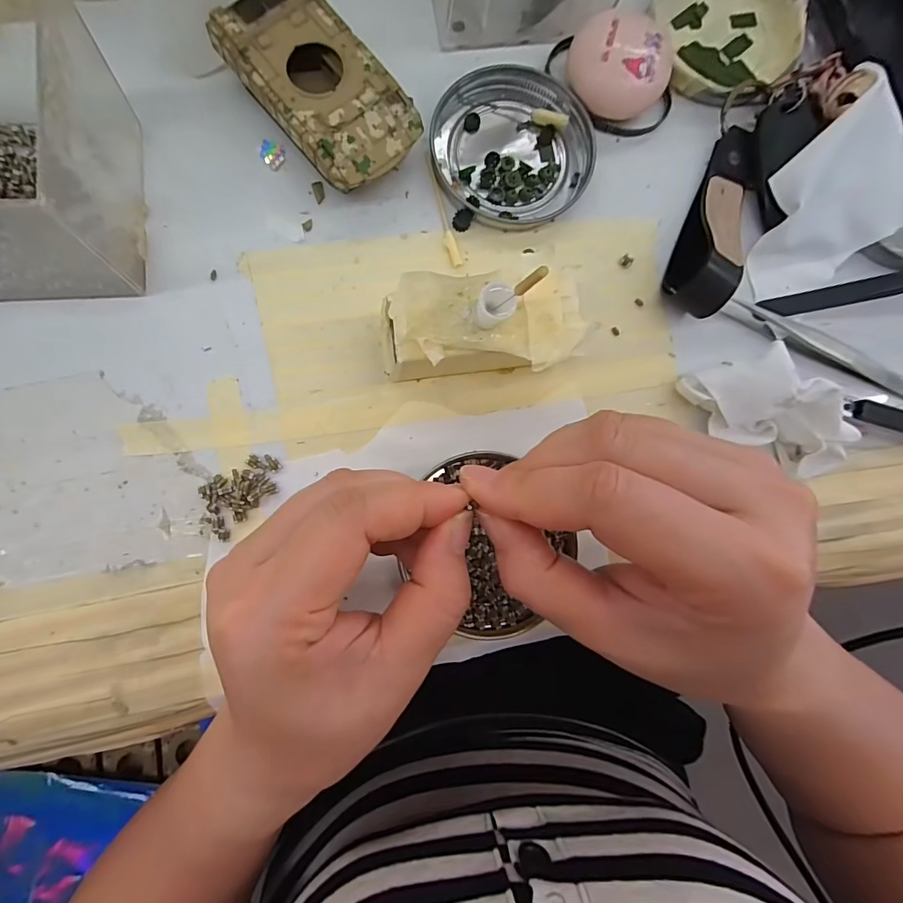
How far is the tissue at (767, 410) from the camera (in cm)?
21.1
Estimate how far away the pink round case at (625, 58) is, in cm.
22.3
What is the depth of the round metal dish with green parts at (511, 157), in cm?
22.6
